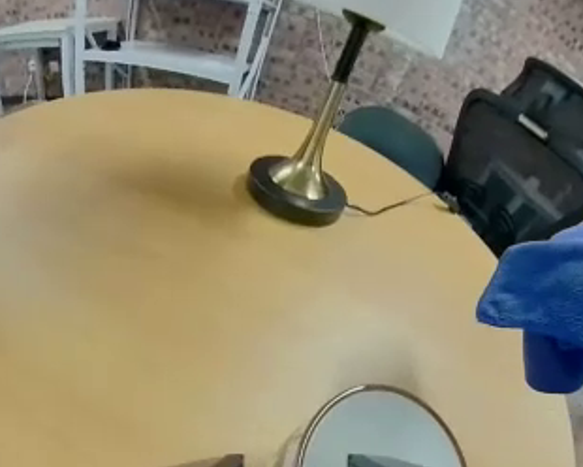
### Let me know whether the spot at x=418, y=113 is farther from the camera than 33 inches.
Yes.

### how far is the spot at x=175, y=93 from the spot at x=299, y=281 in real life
21.8 inches.

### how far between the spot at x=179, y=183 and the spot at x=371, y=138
35.7 inches.

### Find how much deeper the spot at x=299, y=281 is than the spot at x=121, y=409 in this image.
5.2 inches.

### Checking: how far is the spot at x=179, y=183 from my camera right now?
13.0 inches.

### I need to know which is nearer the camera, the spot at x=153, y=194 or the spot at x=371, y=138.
The spot at x=153, y=194.

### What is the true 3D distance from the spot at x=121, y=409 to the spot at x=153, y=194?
8.9 inches.

